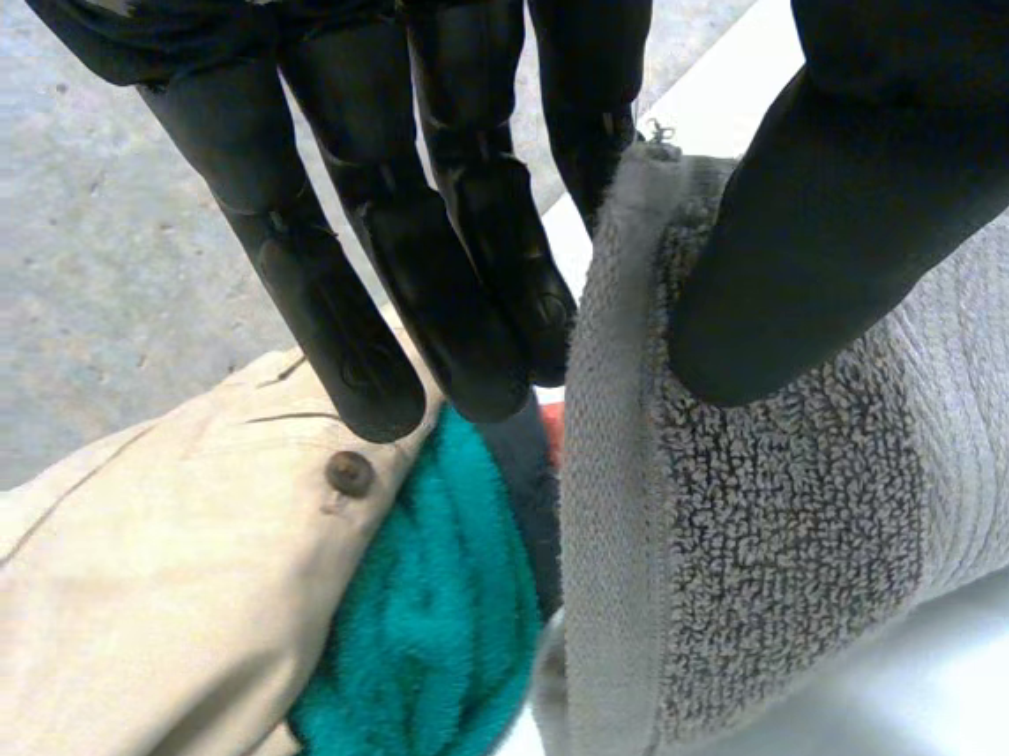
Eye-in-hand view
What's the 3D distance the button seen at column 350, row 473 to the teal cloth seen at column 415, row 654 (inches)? The distance is about 2.5 inches.
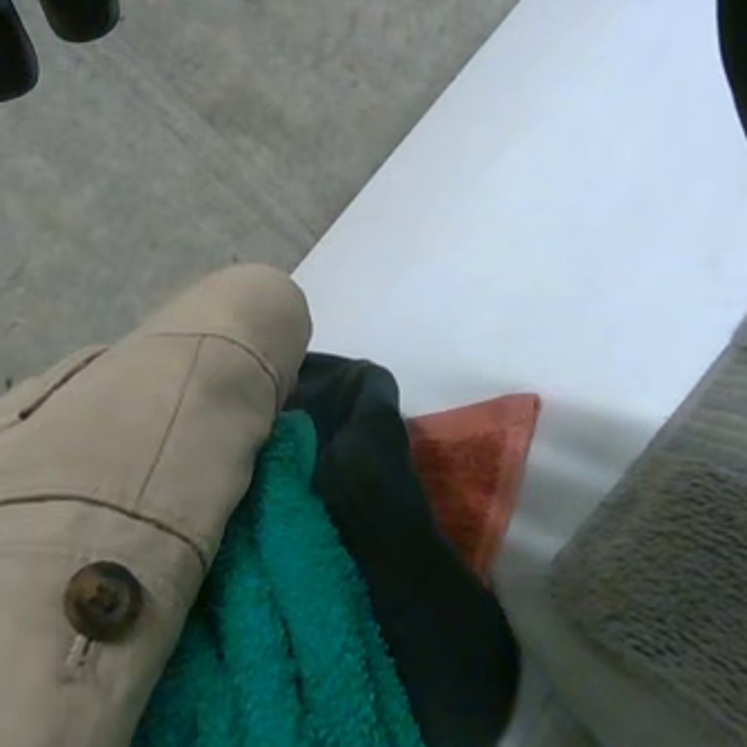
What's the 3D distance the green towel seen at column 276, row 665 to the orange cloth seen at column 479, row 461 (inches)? The distance is about 4.8 inches.
